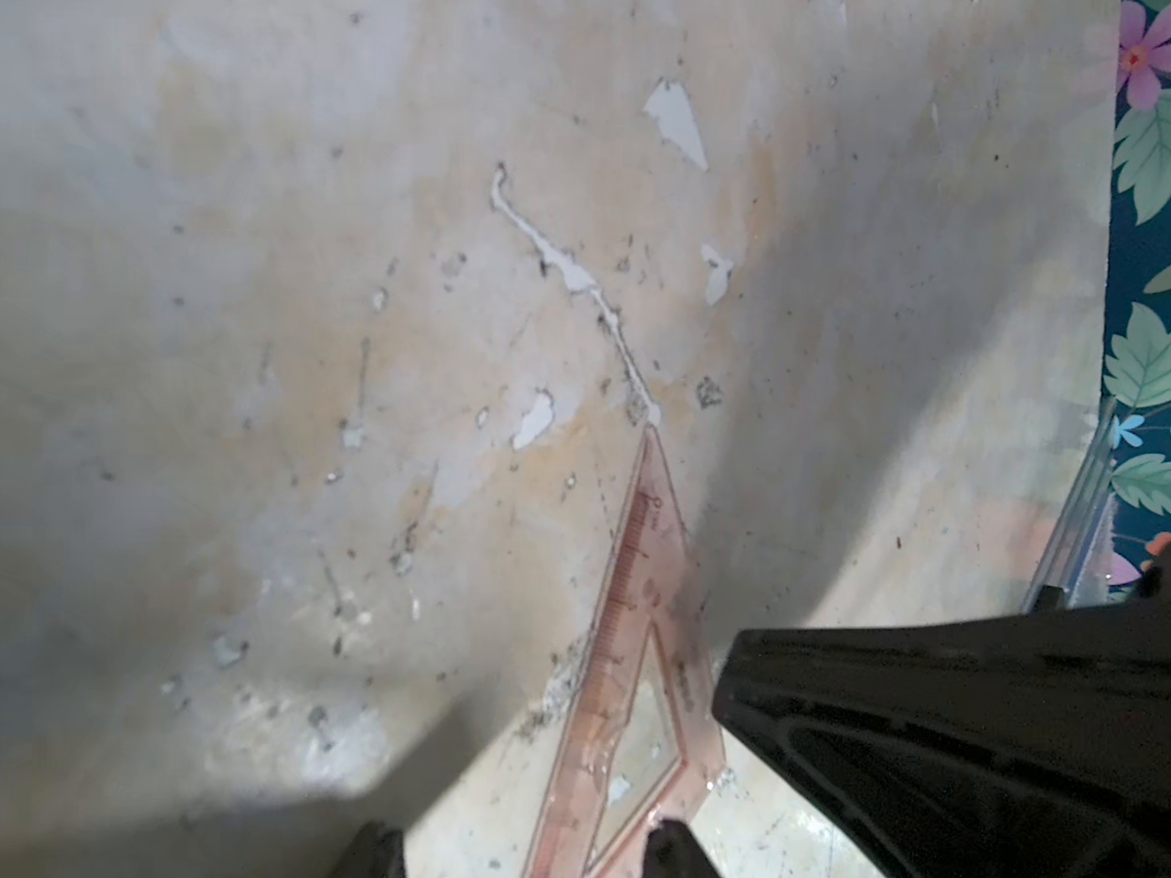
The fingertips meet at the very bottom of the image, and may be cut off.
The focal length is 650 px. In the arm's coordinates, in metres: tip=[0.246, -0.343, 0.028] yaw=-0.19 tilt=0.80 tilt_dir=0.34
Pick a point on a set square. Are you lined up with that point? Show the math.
Set square: pixel (624, 705)
Where the gripper would land if lowered straight down: (532, 853)
Offset right in the image ≈ 0.043 m
Offset up in the image ≈ 0.002 m
Image right, in the arm's axes = (cos(yaw), sin(yaw)) = (cos(-0.19), sin(-0.19)) = (0.982, -0.189)
Image up, in the arm's axes = (-sin(yaw), cos(yaw)) = (0.189, 0.982)
Move = offset right × image right + offset up × image up = 0.043 × (0.982, -0.189) + 0.002 × (0.189, 0.982) = (0.043, -0.006) m
New position = tip + move = (0.246, -0.343) + (0.043, -0.006) = (0.289, -0.349) m
Length of the move = √(0.043² + (-0.006)²) = 0.043 m
Lined up (within 0.02 m)? 0.043 ≥ 0.02, so no
